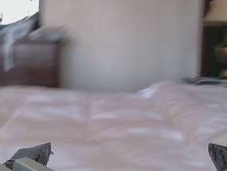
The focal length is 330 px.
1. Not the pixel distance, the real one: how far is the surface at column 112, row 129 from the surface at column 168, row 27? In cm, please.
Straight line: 295.2 cm.
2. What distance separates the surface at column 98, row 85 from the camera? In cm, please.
Its depth is about 377.4 cm.
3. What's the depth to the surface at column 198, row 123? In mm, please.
Roughly 944 mm.
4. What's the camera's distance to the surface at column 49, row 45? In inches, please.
Approximately 125.3 in.
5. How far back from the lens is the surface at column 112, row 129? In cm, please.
Estimated at 99.4 cm.
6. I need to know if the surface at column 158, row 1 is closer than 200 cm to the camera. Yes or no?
no
